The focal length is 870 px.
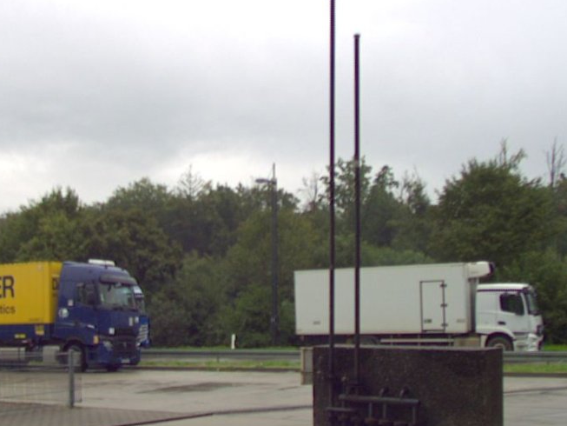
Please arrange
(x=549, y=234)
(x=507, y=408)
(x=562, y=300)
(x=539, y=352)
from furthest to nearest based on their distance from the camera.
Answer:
(x=549, y=234) > (x=562, y=300) > (x=539, y=352) > (x=507, y=408)

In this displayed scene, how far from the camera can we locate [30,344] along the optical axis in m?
30.7

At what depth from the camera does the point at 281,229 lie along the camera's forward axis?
49278 millimetres

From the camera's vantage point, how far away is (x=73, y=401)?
45.3ft

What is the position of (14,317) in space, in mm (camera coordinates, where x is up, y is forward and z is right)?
(-3707, 31100, -9983)

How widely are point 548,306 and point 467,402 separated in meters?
34.7

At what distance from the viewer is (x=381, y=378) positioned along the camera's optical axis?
10425 mm

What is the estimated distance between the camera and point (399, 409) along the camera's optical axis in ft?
33.7

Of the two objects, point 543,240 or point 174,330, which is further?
point 174,330

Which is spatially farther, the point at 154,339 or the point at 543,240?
the point at 154,339

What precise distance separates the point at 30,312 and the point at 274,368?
9129mm

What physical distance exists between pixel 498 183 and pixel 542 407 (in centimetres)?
3120

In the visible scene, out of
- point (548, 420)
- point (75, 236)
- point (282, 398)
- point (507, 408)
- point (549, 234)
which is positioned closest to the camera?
point (507, 408)

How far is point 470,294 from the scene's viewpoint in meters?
37.3

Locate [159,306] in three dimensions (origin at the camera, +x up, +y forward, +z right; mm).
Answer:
(-5290, 50462, -7277)

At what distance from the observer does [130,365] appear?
3040cm

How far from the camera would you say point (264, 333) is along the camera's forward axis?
47.3m

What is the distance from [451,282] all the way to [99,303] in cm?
1512

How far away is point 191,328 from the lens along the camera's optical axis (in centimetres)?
5284

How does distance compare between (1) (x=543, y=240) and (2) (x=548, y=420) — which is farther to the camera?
(1) (x=543, y=240)

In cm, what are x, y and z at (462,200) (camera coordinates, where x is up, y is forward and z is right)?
(52, 4666, 894)

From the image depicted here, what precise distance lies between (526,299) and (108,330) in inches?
667

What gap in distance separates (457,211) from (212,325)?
15575mm
